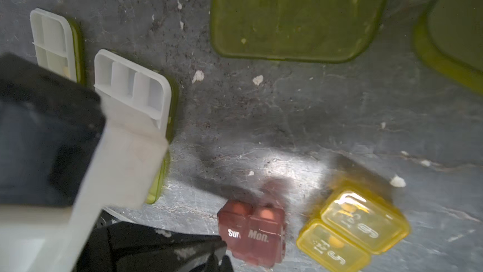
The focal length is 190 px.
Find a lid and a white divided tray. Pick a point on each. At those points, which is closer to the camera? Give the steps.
Lid: pixel (310, 25), depth ≈ 11.6 cm
White divided tray: pixel (125, 82), depth ≈ 19.2 cm
Comparison: 11.6 < 19.2
Closer: lid
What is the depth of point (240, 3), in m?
0.129
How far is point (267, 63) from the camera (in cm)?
13.6
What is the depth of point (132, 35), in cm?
17.8
